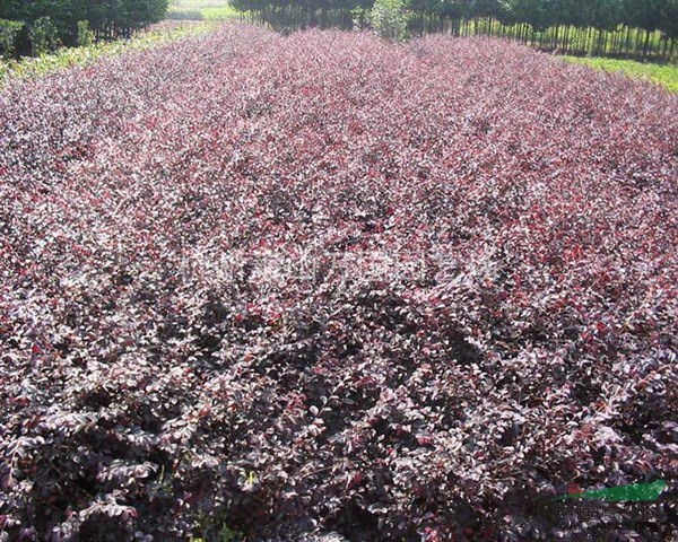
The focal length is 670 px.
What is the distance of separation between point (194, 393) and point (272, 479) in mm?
532

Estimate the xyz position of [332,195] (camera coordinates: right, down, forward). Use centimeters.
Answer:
(-5, -55, 487)

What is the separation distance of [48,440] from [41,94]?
255 inches

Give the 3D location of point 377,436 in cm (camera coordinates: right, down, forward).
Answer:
(16, 69, 281)

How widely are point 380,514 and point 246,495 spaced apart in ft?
1.67

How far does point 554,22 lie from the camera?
25.1 m

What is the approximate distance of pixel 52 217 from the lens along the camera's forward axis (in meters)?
4.14

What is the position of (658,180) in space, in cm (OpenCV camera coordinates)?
(277, -79, 582)

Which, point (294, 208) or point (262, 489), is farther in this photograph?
point (294, 208)

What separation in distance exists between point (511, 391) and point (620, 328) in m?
0.70

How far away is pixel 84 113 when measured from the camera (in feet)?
23.7

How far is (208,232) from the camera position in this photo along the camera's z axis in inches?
165

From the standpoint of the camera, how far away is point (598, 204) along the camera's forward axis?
4.76 meters

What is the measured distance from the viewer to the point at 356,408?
297cm

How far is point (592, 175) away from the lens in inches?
218

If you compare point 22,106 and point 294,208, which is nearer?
point 294,208

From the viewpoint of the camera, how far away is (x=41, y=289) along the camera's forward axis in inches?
129

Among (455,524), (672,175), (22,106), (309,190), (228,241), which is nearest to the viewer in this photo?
(455,524)

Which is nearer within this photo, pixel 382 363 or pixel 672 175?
pixel 382 363

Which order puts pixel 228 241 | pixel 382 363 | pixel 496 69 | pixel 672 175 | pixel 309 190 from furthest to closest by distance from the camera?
pixel 496 69 → pixel 672 175 → pixel 309 190 → pixel 228 241 → pixel 382 363

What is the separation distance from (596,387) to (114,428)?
2092mm

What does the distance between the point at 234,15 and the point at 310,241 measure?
130 ft

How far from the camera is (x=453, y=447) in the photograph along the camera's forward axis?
251cm
